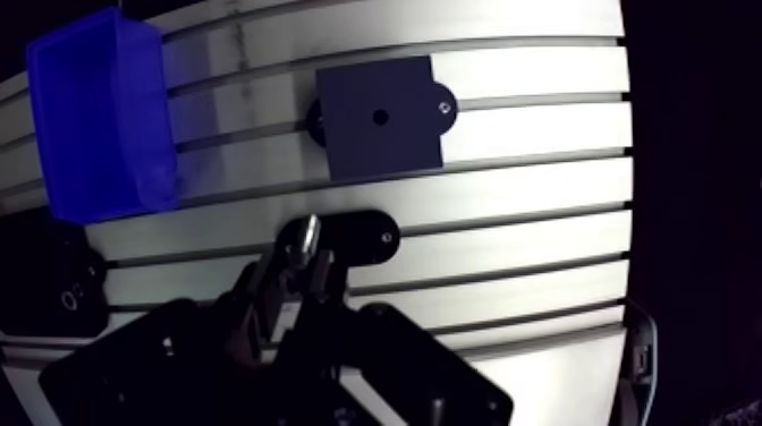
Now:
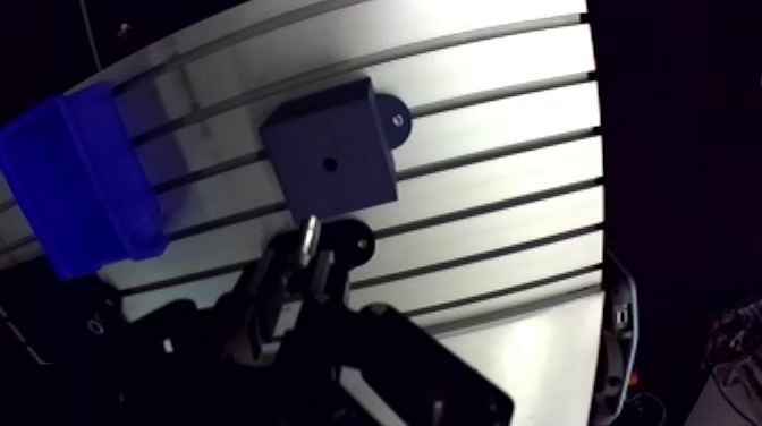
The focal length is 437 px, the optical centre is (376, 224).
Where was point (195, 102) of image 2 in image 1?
[244, 61]
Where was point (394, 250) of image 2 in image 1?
[416, 254]
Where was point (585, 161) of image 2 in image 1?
[615, 182]
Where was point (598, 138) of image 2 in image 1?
[629, 159]
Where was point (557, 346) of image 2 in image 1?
[570, 389]
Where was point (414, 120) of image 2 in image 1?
[459, 113]
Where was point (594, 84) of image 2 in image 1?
[628, 104]
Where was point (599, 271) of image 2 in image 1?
[621, 307]
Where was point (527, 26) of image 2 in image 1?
[569, 42]
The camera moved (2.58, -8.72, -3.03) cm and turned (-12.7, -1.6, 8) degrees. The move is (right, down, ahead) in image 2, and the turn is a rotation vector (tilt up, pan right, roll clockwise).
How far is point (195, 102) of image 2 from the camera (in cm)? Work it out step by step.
Same point in image 1: (244, 61)
Lens distortion: too large to triangulate
Depth: about 32.7 cm
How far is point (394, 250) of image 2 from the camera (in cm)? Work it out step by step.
Same point in image 1: (416, 254)
Lens distortion: small
Without the rotation = (416, 254) rotated by (12.7, 1.6, -8) degrees = (426, 150)
Disparity in y = 150 - 250 = -100 px
Pixels from centre = 150 - 224 = -74 px
Depth = (focal length * move down - pixels from centre * move ahead) / disparity = (437 * (-8.72) - (-74) * (-3.03)) / (-100) = (-3810.64 - 224.22) / (-100) = -4034.86 / (-100) = 40.3 cm
